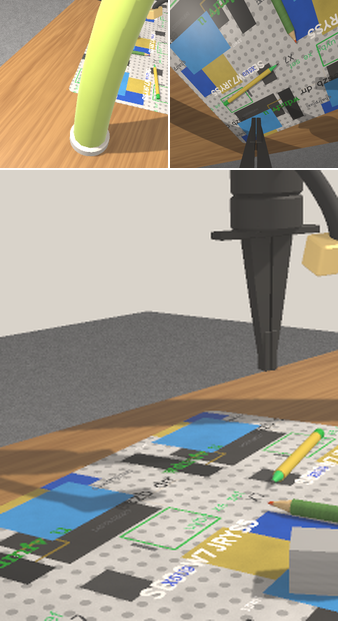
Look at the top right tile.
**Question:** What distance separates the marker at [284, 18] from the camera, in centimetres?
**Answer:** About 12.5 centimetres.

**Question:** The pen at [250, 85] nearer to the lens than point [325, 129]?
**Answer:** Yes

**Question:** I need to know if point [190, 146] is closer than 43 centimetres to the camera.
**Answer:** Yes

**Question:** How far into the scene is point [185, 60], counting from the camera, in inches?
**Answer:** It's roughly 6.6 inches from the lens.

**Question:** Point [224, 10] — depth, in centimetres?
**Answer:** 13.5 centimetres from the camera.

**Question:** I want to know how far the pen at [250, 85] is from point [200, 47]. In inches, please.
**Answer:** Approximately 4.5 inches.

